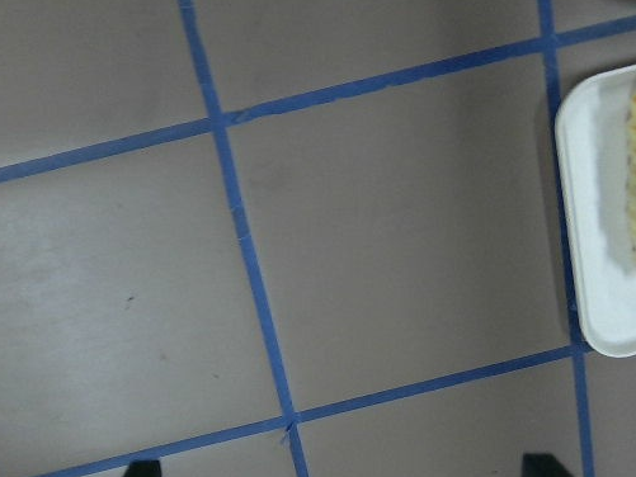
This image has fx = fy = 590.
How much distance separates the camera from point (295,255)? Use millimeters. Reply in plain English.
That's 441 millimeters.
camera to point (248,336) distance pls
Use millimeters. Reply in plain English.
It's 452 millimeters away.
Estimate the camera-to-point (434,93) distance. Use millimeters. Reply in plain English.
Somewhere near 425 millimeters.
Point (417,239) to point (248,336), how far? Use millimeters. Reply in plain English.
They're about 149 millimeters apart.
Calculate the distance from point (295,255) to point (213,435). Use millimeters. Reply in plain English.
I get 163 millimeters.
